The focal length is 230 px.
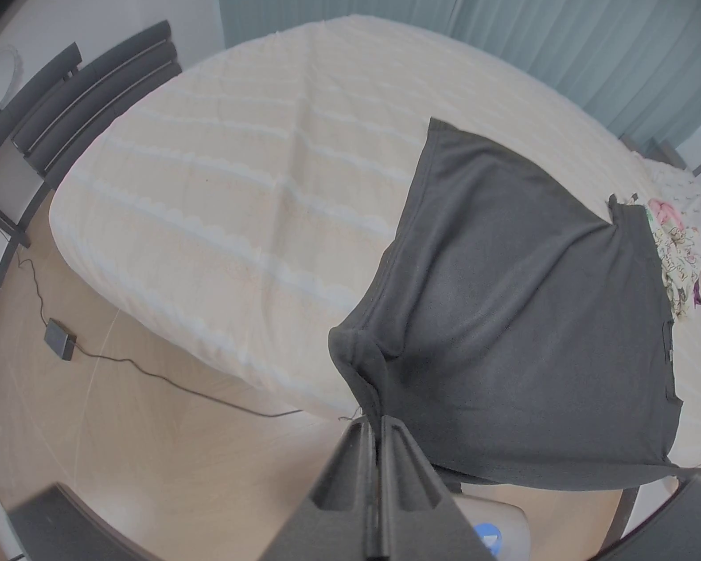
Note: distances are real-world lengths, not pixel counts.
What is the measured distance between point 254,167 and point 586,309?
0.392 meters

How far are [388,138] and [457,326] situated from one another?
0.241 m

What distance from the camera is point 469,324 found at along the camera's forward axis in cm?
16.0

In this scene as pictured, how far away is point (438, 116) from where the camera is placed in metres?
0.304

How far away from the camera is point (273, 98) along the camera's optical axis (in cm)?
29.0

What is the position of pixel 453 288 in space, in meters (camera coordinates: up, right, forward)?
(-0.006, 0.084, 0.177)

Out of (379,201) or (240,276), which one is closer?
(240,276)

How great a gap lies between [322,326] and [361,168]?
17.3 cm

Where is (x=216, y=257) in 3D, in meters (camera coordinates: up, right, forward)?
(0.021, -0.115, 0.186)

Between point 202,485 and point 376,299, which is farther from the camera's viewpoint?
point 202,485

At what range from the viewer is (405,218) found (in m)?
0.209

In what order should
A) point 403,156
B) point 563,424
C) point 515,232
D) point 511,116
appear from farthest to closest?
point 511,116
point 403,156
point 515,232
point 563,424

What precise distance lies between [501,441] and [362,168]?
28.8 centimetres

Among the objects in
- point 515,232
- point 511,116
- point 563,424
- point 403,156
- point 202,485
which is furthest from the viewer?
point 202,485

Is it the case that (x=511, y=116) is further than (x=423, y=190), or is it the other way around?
(x=511, y=116)

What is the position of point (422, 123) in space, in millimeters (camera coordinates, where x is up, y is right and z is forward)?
(230, 98, 289)

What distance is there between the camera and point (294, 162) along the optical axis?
227mm

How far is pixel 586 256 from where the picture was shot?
212 millimetres

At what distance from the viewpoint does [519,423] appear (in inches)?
5.31

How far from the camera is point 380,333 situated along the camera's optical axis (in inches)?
5.91

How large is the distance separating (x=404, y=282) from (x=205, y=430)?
634 millimetres

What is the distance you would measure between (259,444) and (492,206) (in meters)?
0.661

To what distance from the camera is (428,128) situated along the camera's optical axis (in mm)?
284
